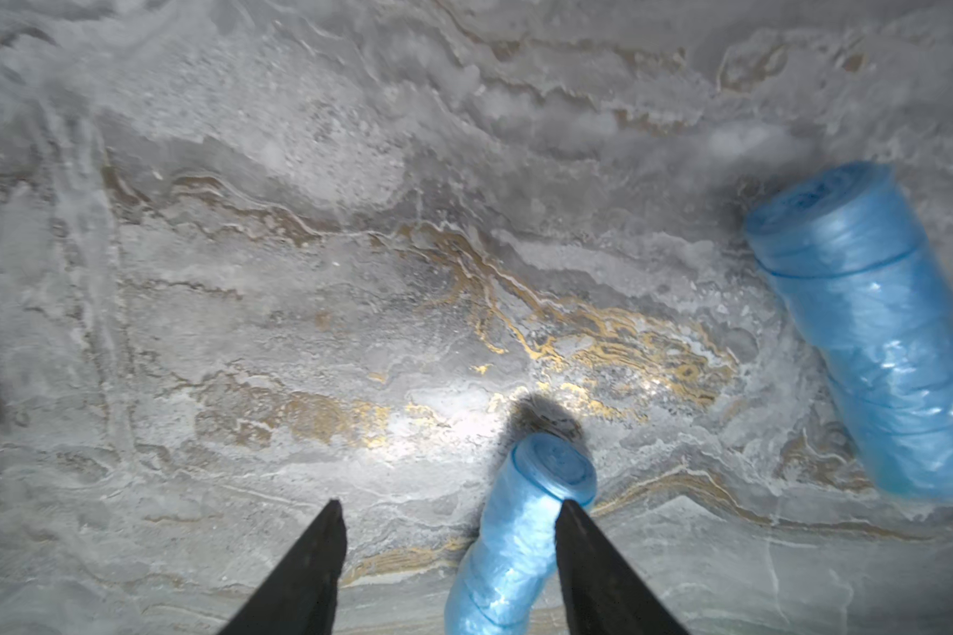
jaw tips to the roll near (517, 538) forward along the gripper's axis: 33 mm
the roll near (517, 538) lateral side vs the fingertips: Right
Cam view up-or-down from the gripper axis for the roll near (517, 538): Down
